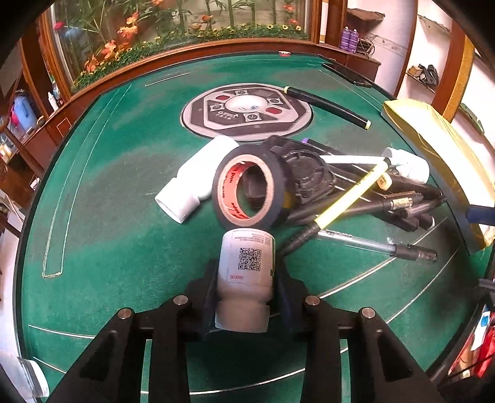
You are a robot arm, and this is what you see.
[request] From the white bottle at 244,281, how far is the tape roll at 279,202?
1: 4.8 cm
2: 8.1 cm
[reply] 1: 4.8 cm
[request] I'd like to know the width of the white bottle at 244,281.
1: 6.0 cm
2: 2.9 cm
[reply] 2: 2.9 cm
